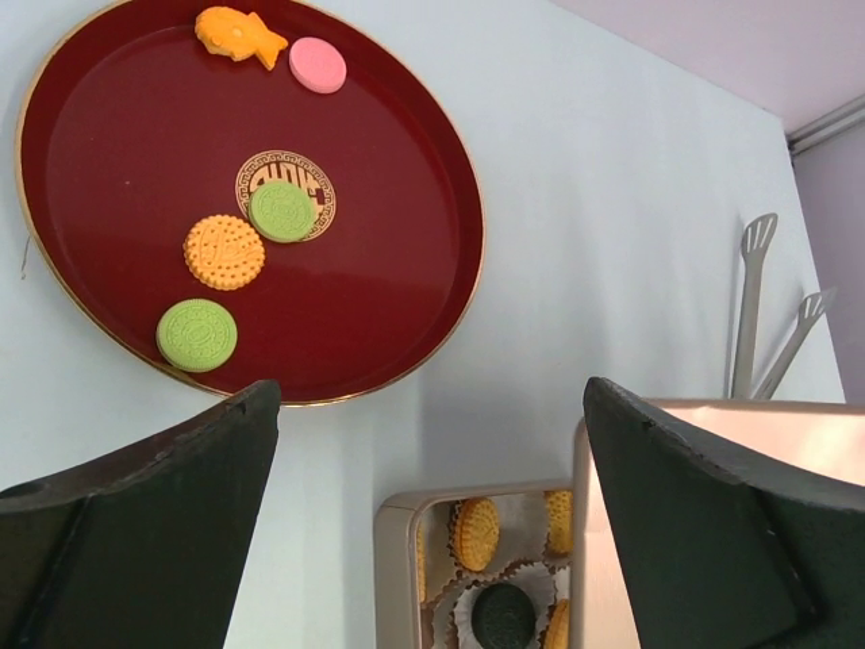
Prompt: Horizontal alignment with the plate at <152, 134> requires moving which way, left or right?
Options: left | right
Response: left

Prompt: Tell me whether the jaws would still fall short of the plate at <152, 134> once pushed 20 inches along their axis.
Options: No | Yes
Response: No

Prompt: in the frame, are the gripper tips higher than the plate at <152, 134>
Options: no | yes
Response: no

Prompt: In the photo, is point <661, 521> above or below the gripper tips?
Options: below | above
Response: below

